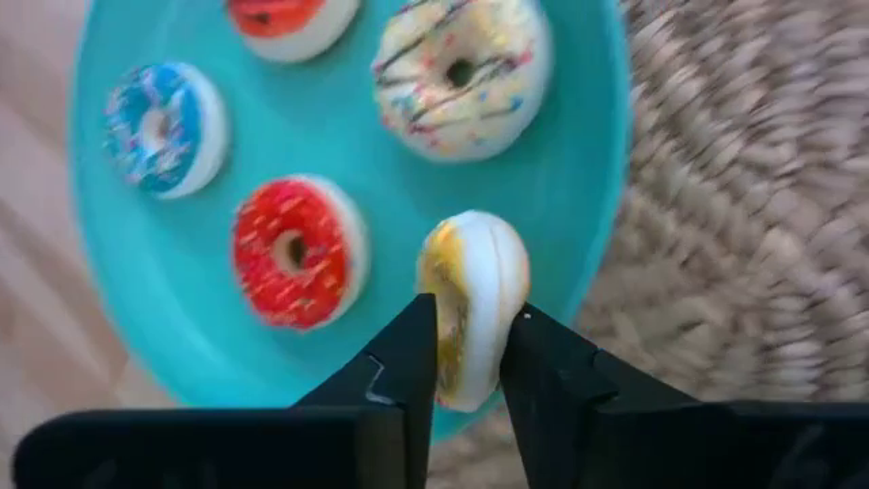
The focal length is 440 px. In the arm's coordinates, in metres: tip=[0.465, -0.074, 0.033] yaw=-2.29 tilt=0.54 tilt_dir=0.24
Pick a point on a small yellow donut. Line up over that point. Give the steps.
Small yellow donut: pixel (470, 294)
Where the gripper would land: (474, 317)
Gap right in the picture ~ 0.006 m
Gap up in the picture ~ 0.009 m
Picture right, in the arm's axes = (cos(yaw), sin(yaw)) = (cos(-2.29), sin(-2.29)) = (-0.659, -0.752)
Picture up, in the arm's axes = (-sin(yaw), cos(yaw)) = (0.752, -0.659)
Move = gap right * picture right + gap up * picture up = 0.006 * (-0.659, -0.752) + 0.009 * (0.752, -0.659) = (0.003, -0.010) m
Target = tip + move = (0.465, -0.074) + (0.003, -0.010) = (0.468, -0.084) m
Length of the move = sqrt(0.003**2 + (-0.010)**2) = 0.010 m
Already lined up (within 0.02 m)? 0.010 < 0.02, so yes
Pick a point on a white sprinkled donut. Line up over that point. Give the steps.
White sprinkled donut: pixel (462, 75)
Where the gripper would land: (474, 317)
Gap right in the picture ~ -0.007 m
Gap up in the picture ~ 0.063 m
Picture right, in the arm's axes = (cos(yaw), sin(yaw)) = (cos(-2.29), sin(-2.29)) = (-0.659, -0.752)
Picture up, in the arm's axes = (-sin(yaw), cos(yaw)) = (0.752, -0.659)
Move = gap right * picture right + gap up * picture up = -0.007 * (-0.659, -0.752) + 0.063 * (0.752, -0.659) = (0.052, -0.036) m
Target = tip + move = (0.465, -0.074) + (0.052, -0.036) = (0.517, -0.110) m
Length of the move = sqrt(0.052**2 + (-0.036)**2) = 0.063 m
Already lined up (within 0.02 m)? 0.063 >= 0.02, so no
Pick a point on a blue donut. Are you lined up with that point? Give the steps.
Blue donut: pixel (163, 127)
Where the gripper would land: (474, 317)
Gap right in the picture ~ -0.120 m
Gap up in the picture ~ 0.057 m
Picture right, in the arm's axes = (cos(yaw), sin(yaw)) = (cos(-2.29), sin(-2.29)) = (-0.659, -0.752)
Picture up, in the arm's axes = (-sin(yaw), cos(yaw)) = (0.752, -0.659)
Move = gap right * picture right + gap up * picture up = -0.120 * (-0.659, -0.752) + 0.057 * (0.752, -0.659) = (0.122, 0.053) m
Target = tip + move = (0.465, -0.074) + (0.122, 0.053) = (0.587, -0.021) m
Length of the move = sqrt(0.122**2 + 0.053**2) = 0.133 m
Lined up (within 0.02 m)? 0.133 >= 0.02, so no
